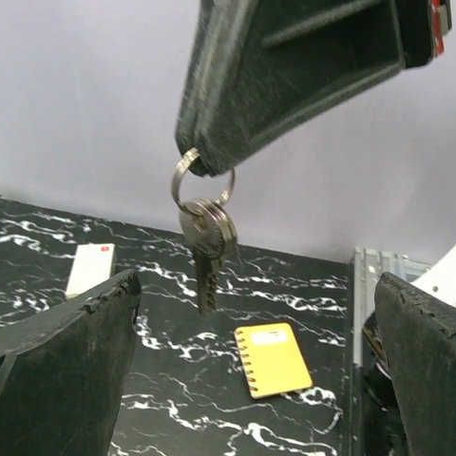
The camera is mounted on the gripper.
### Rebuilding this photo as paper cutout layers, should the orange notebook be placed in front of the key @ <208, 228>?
no

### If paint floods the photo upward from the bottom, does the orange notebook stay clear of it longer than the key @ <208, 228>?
no

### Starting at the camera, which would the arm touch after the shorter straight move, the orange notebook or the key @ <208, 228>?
the key

